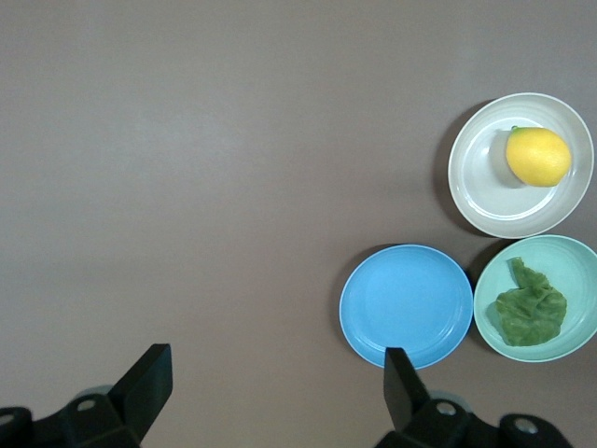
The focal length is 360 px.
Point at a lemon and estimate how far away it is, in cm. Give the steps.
Position in the image: (537, 154)
Opposite edges: (537, 186), (539, 128)
Apparent size = sqrt((539 - 537)**2 + (186 - 128)**2) = 58 px
Physical size ~ 7.4 cm
Depth = focal length * physical size / apparent size = 360 * 7.4 / 58 = 45.9 cm
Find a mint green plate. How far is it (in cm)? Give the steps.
Position in the image: (566, 260)
Opposite edges: (535, 236), (535, 361)
Apparent size = 361 - 236 = 125 px
Physical size ~ 19.5 cm
Depth = focal length * physical size / apparent size = 360 * 19.5 / 125 = 56.2 cm
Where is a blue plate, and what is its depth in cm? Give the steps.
Position in the image: (407, 298)
Opposite edges: (340, 306), (472, 306)
Apparent size = 472 - 340 = 132 px
Physical size ~ 19.7 cm
Depth = focal length * physical size / apparent size = 360 * 19.7 / 132 = 53.7 cm
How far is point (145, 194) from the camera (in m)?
0.53
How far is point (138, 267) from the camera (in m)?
0.55
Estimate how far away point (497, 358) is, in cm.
57.0
